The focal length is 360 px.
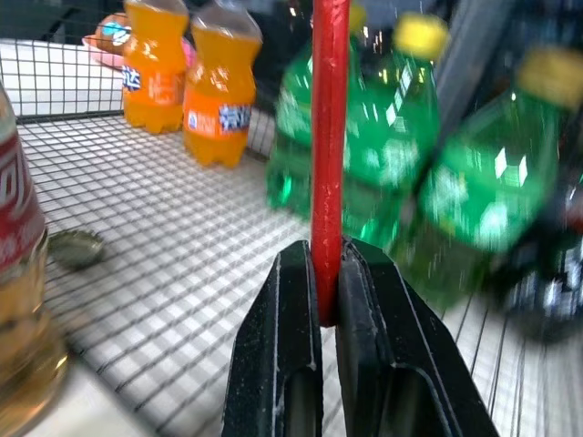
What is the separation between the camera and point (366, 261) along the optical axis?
80mm

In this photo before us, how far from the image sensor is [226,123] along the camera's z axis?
0.306 m

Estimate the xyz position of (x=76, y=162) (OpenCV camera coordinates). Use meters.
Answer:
(-0.171, -0.045, 0.286)

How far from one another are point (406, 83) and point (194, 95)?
0.574ft

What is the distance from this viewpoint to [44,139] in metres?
0.307

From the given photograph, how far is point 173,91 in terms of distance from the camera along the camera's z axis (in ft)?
1.153

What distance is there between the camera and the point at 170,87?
0.348 metres

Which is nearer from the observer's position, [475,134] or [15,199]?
[15,199]

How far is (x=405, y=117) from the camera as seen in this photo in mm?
212

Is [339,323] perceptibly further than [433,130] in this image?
No

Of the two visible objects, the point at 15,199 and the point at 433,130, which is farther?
the point at 433,130

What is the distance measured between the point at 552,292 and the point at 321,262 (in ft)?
0.649

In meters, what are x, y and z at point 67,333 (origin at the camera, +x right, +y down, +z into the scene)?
(-0.100, 0.052, 0.160)

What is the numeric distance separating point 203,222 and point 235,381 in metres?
0.209

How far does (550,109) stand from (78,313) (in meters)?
0.252

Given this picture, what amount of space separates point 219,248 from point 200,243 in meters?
0.013

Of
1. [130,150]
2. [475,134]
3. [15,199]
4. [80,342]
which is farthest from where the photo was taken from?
[130,150]

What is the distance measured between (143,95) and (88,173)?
110 mm

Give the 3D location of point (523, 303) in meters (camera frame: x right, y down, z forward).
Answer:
(0.144, 0.052, 0.219)

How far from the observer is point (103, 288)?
186mm

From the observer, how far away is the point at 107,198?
0.255 meters

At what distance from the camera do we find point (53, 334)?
154 mm

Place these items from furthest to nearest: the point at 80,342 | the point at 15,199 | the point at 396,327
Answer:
the point at 80,342
the point at 15,199
the point at 396,327
